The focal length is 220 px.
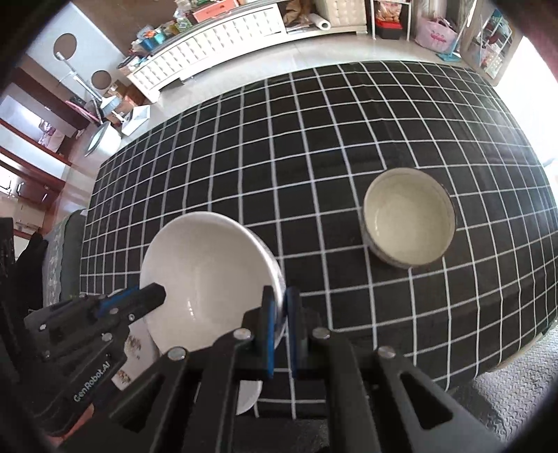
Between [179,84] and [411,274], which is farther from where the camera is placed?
[179,84]

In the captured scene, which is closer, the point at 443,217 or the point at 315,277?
the point at 443,217

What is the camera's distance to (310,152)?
0.28 meters

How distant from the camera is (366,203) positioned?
0.631ft

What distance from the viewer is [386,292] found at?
217 mm

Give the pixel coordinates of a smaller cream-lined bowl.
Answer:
(409, 217)

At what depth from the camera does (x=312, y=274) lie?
245 mm

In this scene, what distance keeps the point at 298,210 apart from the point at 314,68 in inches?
12.54

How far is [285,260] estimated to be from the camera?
0.26m

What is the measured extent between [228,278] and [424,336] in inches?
9.07

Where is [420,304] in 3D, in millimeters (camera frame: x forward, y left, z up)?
(202, -165, -79)

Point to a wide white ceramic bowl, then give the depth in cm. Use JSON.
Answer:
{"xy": [209, 275], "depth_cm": 15.2}

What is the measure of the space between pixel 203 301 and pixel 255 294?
4.6 centimetres

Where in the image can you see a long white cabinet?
(223, 38)

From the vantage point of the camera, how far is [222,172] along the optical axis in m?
0.31

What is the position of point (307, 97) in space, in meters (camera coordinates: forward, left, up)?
(0.313, -0.049, 0.244)

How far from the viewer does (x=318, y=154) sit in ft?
0.92

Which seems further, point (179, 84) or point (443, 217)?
point (179, 84)

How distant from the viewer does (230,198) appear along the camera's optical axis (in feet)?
0.98

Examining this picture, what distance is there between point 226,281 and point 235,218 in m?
0.15
